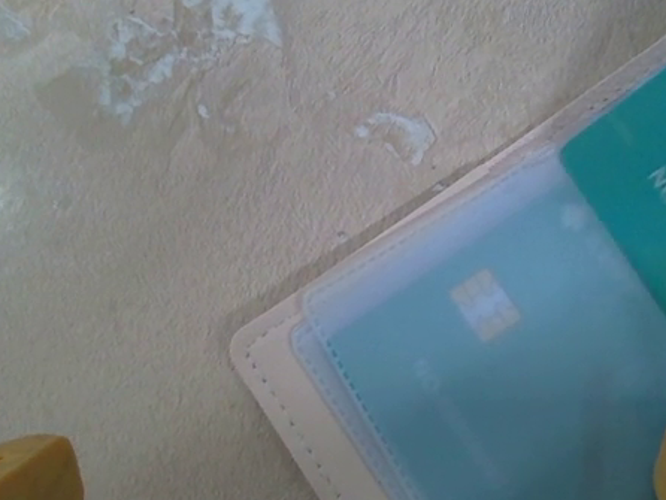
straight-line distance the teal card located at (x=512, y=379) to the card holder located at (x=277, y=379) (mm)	43
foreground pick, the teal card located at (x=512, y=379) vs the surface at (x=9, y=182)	teal card located at (x=512, y=379)
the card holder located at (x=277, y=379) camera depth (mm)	110
